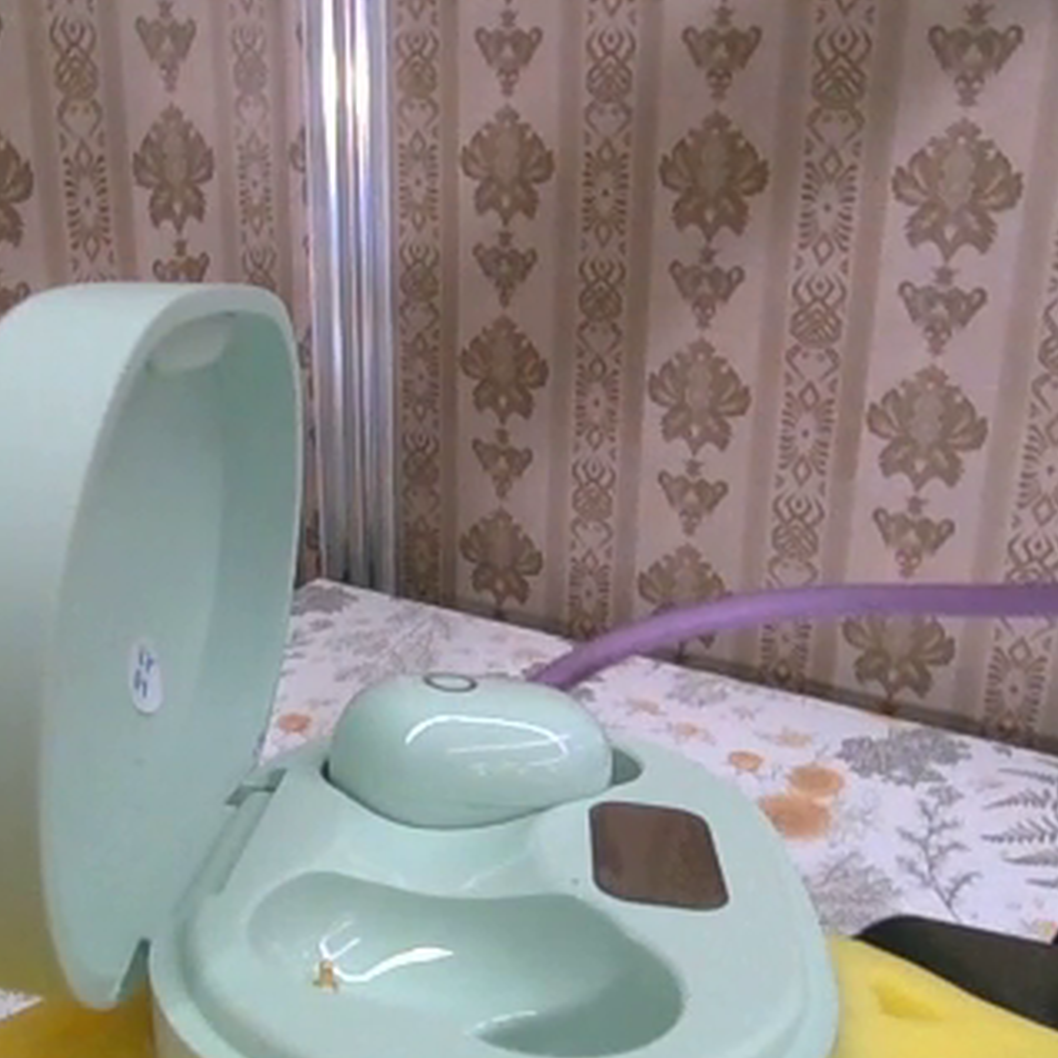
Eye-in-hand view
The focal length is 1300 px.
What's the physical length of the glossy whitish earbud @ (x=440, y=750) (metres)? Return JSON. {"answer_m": 0.021}
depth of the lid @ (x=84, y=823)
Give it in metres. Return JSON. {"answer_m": 0.078}
